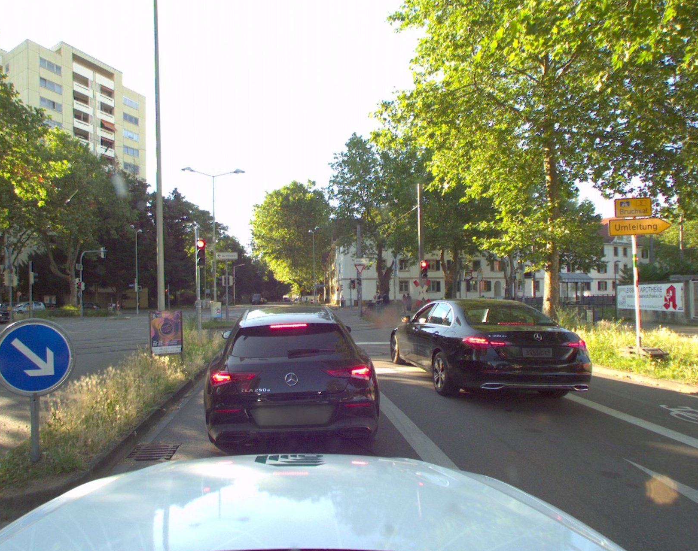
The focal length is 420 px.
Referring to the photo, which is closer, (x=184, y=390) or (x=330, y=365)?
(x=330, y=365)

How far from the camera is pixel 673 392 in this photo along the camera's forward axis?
7.29 meters

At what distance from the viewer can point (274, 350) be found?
3.82 m

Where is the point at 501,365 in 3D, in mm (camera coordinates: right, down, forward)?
(1860, 1136, 5608)

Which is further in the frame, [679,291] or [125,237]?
[125,237]

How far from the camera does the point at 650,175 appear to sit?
18.8 metres

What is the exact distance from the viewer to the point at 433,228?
115 ft

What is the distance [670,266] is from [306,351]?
103 feet

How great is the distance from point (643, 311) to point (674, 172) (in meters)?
9.47

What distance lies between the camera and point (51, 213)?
128 ft

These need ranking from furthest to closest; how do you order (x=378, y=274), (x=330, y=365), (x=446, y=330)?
(x=378, y=274) → (x=446, y=330) → (x=330, y=365)

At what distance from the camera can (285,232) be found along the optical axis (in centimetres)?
6646

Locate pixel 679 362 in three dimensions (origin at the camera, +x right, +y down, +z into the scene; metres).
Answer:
(5.94, 1.61, 8.68)

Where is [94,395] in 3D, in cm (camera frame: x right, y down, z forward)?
(-328, 151, 485)

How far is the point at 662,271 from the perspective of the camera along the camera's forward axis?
27550mm

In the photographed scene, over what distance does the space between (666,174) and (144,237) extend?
2068 inches

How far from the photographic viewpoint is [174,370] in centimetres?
648

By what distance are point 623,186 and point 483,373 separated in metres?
17.8

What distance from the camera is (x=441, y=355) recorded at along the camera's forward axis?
6489 millimetres

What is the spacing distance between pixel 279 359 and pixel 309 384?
0.35 m

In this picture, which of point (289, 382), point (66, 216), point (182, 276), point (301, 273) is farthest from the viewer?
point (301, 273)

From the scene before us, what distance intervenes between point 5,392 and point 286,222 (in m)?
62.9

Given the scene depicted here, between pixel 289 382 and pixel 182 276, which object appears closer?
pixel 289 382
